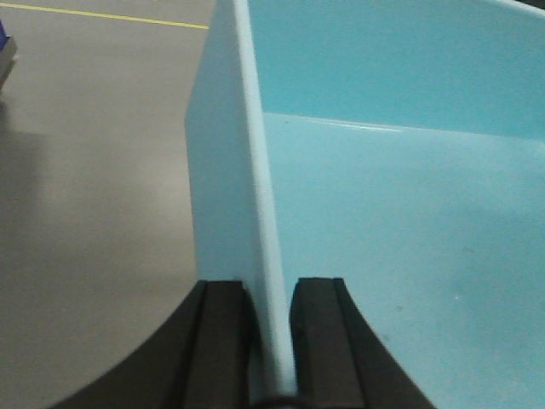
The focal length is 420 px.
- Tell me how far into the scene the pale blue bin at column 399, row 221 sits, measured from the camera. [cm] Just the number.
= 23.0
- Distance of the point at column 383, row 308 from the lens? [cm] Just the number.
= 20.1
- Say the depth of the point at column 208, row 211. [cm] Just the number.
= 15.8
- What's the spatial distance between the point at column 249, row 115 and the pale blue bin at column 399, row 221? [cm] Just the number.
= 14.4
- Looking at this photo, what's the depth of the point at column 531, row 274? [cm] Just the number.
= 26.8
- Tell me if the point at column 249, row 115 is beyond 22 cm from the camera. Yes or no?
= no
